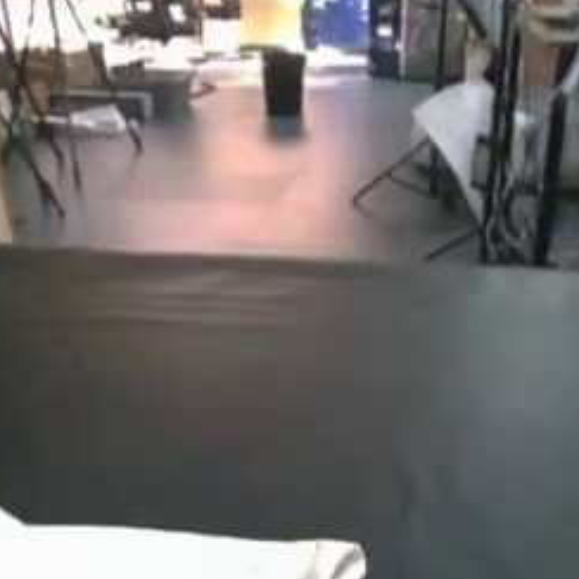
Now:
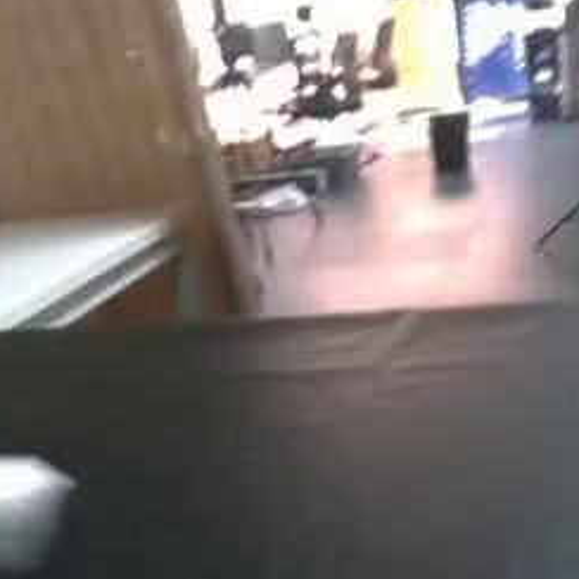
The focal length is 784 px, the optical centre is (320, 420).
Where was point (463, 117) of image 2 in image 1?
[300, 60]
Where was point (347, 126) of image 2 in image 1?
[182, 52]
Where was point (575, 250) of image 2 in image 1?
[389, 210]
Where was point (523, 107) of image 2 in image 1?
[362, 60]
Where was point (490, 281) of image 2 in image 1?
[303, 232]
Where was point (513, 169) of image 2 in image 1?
[343, 121]
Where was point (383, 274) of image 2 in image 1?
[198, 213]
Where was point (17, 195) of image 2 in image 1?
out of view
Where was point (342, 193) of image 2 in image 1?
[168, 122]
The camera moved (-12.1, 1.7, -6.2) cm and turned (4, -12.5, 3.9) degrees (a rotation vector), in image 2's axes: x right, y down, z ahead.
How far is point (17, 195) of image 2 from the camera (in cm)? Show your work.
In image 1: out of view, so can't triangulate
Depth by eye ≈ 157.5 cm
